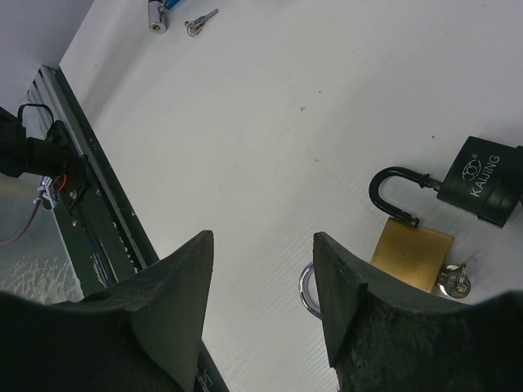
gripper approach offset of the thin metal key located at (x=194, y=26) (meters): 0.394
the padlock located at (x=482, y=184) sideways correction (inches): 6.1 to the right
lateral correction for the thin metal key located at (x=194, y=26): left
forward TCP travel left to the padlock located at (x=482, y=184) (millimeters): 71
